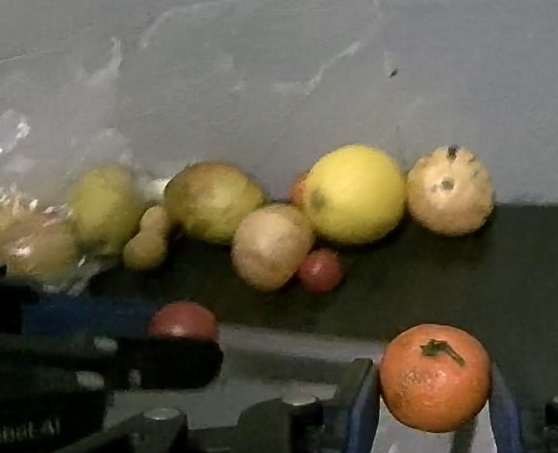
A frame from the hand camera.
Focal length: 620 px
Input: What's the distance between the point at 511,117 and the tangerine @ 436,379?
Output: I'd say 240 millimeters.
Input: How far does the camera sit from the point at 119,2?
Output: About 380 millimeters from the camera.
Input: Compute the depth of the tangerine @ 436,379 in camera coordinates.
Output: The depth is 123 millimeters.
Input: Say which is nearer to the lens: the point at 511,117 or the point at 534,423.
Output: The point at 534,423, by the look of it.
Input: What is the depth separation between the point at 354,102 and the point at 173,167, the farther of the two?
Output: 89 millimeters, approximately.
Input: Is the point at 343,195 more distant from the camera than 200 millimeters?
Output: yes
